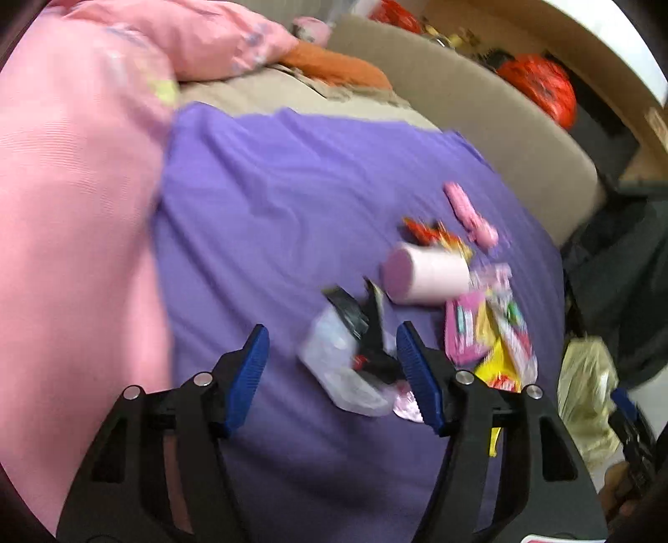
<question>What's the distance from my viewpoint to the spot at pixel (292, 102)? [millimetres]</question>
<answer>about 438 millimetres</answer>
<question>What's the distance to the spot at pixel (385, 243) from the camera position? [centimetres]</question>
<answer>about 26 centimetres</answer>
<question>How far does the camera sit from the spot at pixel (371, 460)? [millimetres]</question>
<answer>about 125 millimetres</answer>
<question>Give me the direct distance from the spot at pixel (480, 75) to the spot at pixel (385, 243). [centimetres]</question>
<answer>about 92 centimetres</answer>
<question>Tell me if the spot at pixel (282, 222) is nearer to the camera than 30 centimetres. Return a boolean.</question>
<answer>true</answer>
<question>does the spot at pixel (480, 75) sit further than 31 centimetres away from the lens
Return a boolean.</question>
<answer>true</answer>
